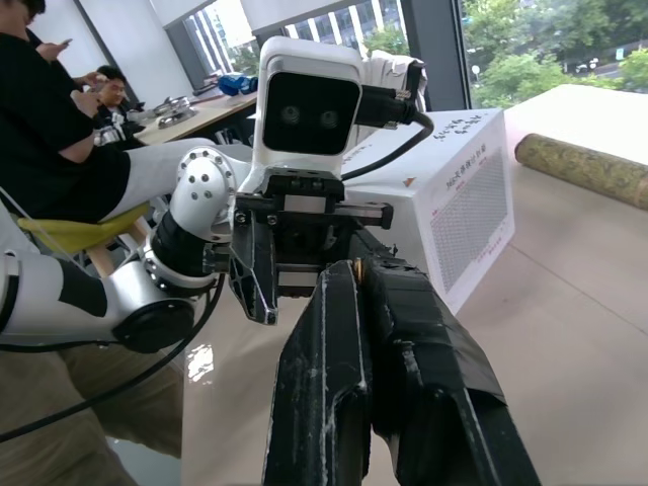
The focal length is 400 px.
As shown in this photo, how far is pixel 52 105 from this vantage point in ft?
3.171

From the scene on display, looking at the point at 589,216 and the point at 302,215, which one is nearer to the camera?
the point at 302,215

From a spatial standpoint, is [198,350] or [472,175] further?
[198,350]

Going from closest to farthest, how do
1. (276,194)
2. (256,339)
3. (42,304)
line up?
(276,194), (42,304), (256,339)

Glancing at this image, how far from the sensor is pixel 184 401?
1.287 feet

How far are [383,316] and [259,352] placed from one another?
0.366 m

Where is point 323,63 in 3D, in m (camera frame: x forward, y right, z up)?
(0.155, 0.002, 0.069)

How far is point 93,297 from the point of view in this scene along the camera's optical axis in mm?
306

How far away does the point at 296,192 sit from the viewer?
17.5cm

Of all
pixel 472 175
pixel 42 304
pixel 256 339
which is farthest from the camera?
pixel 256 339

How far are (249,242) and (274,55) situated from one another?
0.073 metres

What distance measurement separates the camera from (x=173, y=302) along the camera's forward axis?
32.9 cm

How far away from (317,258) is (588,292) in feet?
0.941

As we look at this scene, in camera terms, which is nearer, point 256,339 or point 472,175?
point 472,175

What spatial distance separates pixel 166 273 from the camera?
1.060 feet

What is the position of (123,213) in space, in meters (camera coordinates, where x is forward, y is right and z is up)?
(1.123, -0.543, 0.080)

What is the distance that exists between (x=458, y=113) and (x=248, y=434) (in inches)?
13.99

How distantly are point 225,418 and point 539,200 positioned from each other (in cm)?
41.8

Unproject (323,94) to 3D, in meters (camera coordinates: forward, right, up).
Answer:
(0.162, 0.002, 0.059)

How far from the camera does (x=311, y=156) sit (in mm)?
184

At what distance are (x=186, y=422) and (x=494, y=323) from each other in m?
0.292

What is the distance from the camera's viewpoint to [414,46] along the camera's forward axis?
97.1 centimetres

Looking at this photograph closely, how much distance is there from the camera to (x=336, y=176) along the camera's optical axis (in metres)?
0.198
